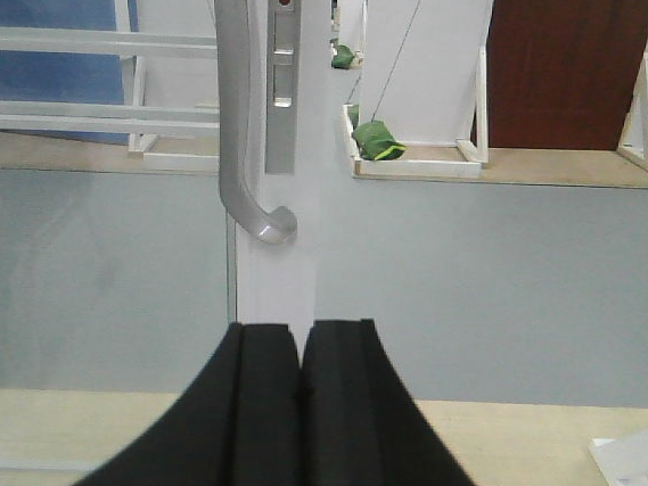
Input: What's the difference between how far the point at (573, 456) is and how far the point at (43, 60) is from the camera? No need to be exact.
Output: 0.79 m
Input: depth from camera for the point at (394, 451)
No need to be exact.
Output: 0.08 m
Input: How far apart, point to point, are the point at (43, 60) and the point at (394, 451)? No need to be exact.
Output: 0.50 m
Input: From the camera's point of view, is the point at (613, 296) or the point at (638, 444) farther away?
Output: The point at (613, 296)
